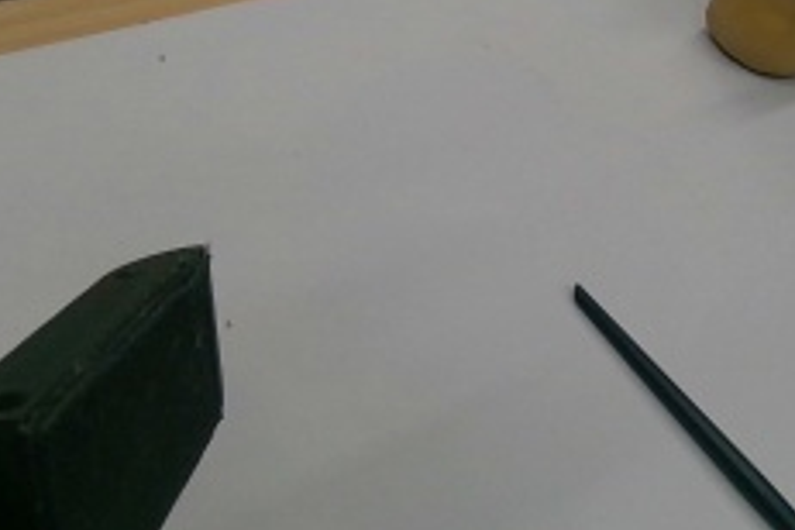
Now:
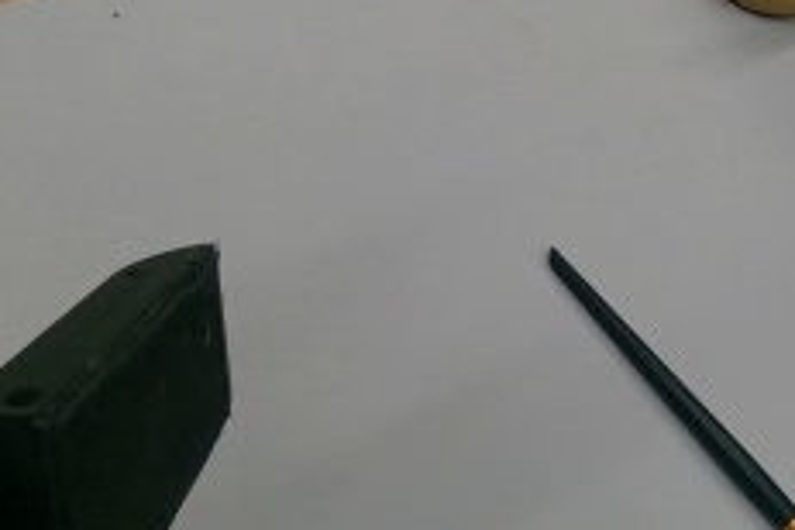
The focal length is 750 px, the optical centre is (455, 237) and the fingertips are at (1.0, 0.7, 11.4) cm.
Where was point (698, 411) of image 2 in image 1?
[711, 432]
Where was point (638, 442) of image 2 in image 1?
[655, 460]
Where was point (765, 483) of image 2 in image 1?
[777, 501]
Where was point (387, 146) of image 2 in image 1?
[410, 183]
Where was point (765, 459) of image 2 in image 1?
[777, 479]
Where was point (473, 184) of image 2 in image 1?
[490, 218]
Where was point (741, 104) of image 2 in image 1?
[746, 155]
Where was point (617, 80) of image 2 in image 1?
[630, 130]
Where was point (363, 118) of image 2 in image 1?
[388, 158]
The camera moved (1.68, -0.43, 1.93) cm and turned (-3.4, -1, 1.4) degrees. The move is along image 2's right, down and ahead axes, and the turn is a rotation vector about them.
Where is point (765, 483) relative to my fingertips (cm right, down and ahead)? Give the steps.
Match in image 1: (777, 501)
Lens distortion: small
Without the rotation = (777, 501) rotated by (3.4, 1, -1.4) degrees = (792, 446)
Disparity in y = 446 − 483 = -37 px
Pixels from centre = 446 − 237 = 209 px
Depth = (focal length × move down − pixels from centre × move ahead) / disparity = (750 × (-0.43) − 209 × 1.93) / (-37) = (-322.5 − 403.37) / (-37) = -725.87 / (-37) = 19.6 cm
Right of the camera = (x − centre x) × depth / focal length = (765 − 455) × 19.6 / 750 = 8.1 cm
Down from the camera = (y − centre y) × depth / focal length = (483 − 237) × 19.6 / 750 = 6.4 cm
From the fingertips = (right, down, depth) − fingertips = (8.1, 6.4, 19.6) − (1.0, 0.7, 11.4) = (7.1, 5.7, 8.2) cm
Between the fingers? no
